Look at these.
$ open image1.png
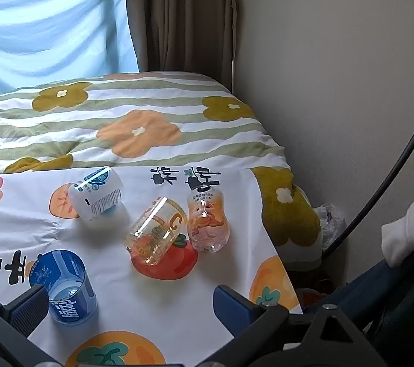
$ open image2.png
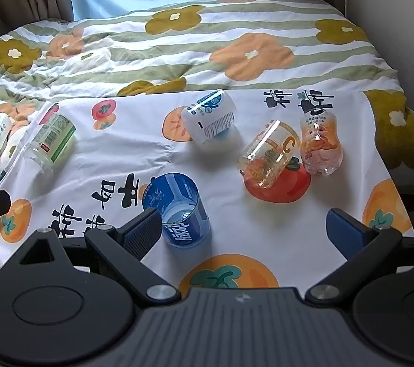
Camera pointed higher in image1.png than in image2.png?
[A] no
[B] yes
B
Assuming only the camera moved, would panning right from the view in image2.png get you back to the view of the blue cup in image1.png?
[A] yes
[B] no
A
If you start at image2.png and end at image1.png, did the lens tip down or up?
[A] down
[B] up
B
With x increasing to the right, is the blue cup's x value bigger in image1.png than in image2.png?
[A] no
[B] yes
A
